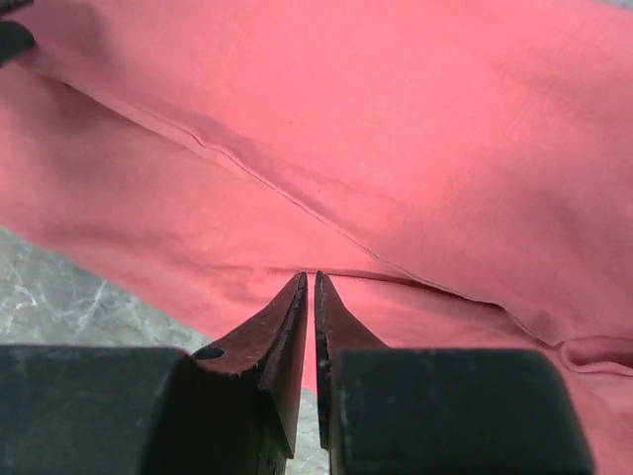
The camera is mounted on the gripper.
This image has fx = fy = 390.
From the camera, how far is pixel (245,91)? I need it in millimetres. Reply in plain English.
Estimated at 206 millimeters.
Estimate depth: pixel (382,201). I need it in millimetres. Reply in plain English.
Looks like 198 millimeters.
Need to know the nearer one: pixel (506,308) or pixel (57,319). Reply in plain English.
Pixel (506,308) sits closer.
Say the depth of pixel (229,260). I need it in millimetres. Reply in plain English.
It's 232 millimeters away.
Range to pixel (426,168)? I need it in millimetres. Reply in plain English.
That's 187 millimeters.
